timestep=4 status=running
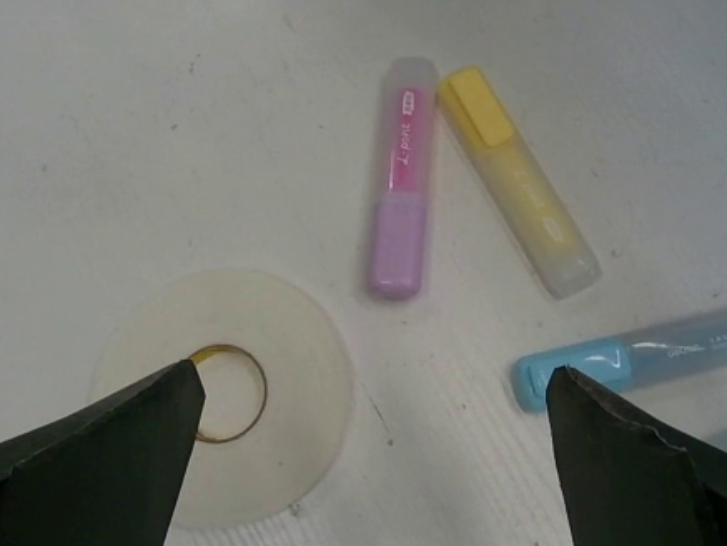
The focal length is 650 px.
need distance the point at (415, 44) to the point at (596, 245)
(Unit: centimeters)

Roughly 13.5 cm in a straight line.

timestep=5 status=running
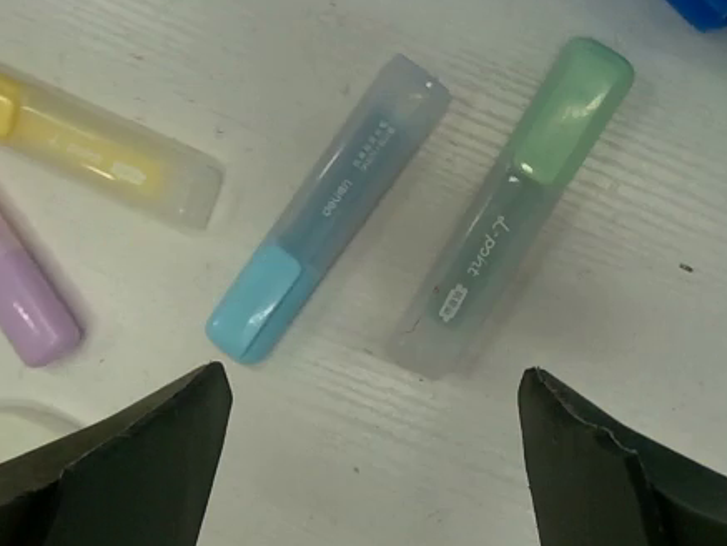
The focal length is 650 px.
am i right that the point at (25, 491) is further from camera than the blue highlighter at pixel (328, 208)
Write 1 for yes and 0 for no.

0

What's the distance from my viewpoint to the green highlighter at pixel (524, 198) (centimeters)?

Estimated at 20.1 cm.

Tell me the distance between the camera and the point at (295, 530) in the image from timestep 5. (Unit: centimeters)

24.7 cm or so.

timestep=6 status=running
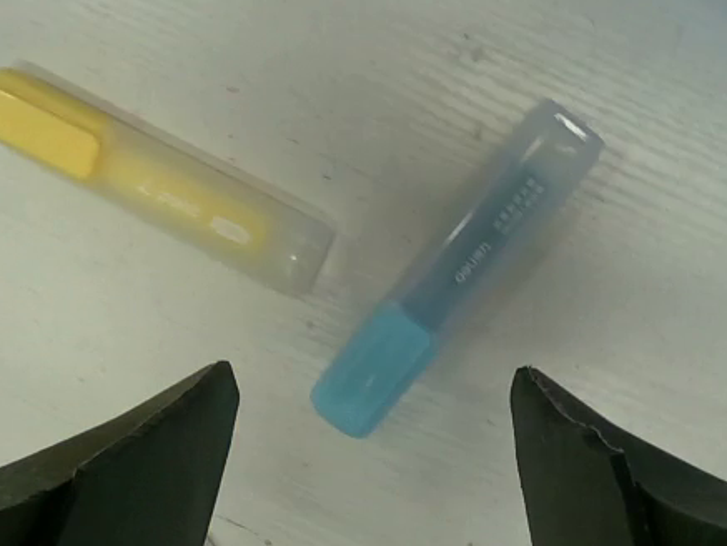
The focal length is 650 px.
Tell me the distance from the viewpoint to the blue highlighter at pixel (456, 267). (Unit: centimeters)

The blue highlighter at pixel (456, 267) sits about 18.9 cm away.

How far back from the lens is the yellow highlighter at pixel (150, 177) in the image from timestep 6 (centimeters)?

Roughly 20.3 cm from the viewpoint.

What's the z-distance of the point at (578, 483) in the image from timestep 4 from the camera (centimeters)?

I'd say 12.4 cm.

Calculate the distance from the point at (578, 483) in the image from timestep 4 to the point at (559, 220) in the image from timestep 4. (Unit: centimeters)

17.7 cm

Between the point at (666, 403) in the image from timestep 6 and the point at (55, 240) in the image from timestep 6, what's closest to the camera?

That would be the point at (666, 403) in the image from timestep 6.

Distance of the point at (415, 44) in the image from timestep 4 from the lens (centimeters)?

I'd estimate 33.1 cm.

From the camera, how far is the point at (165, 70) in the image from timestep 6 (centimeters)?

21.1 cm from the camera.

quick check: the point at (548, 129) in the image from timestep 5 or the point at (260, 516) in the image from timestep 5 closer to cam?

The point at (548, 129) in the image from timestep 5 is nearer.

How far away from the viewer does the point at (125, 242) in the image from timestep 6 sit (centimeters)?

It's 22.3 cm away.

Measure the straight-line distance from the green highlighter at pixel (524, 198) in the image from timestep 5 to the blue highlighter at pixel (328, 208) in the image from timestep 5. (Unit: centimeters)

Somewhere around 6.3 cm.

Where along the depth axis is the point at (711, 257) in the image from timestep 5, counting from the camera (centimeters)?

Around 20.4 cm.

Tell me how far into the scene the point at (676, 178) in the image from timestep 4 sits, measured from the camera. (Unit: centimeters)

29.8 cm.

